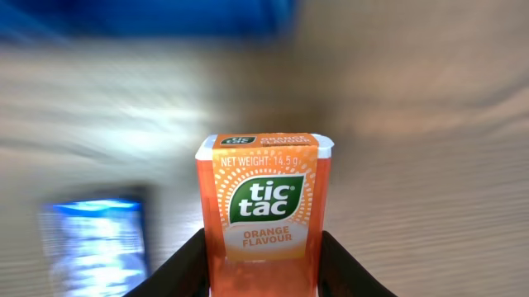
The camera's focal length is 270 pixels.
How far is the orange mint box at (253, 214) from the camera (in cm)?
8.3
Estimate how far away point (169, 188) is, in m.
0.165
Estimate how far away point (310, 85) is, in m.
0.168
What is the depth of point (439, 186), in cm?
19.2
